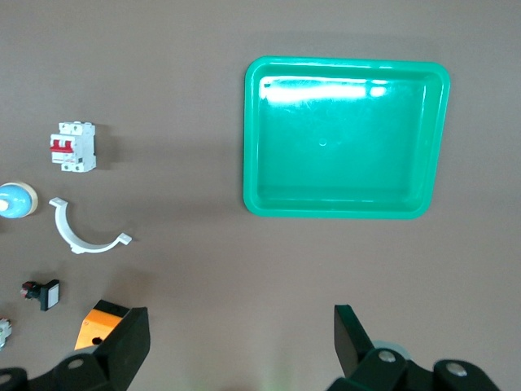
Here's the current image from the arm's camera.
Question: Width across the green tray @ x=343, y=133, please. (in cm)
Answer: 33 centimeters

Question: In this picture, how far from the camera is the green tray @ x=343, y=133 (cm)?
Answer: 55 centimeters

